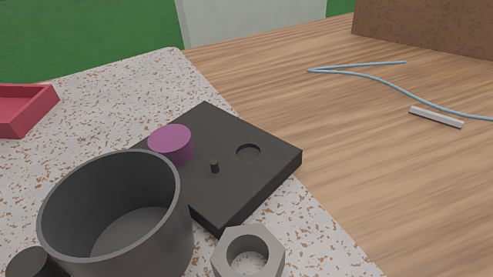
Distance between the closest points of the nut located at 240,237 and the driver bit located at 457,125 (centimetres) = 19.0
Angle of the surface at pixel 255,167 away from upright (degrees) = 90
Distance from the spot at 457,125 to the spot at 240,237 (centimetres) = 21.8
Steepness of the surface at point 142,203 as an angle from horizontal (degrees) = 84
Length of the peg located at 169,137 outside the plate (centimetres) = 1.7
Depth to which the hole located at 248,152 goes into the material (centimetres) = 0.4
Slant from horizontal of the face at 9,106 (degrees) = 0
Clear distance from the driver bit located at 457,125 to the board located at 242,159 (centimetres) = 12.3
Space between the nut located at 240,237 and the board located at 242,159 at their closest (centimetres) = 0.4
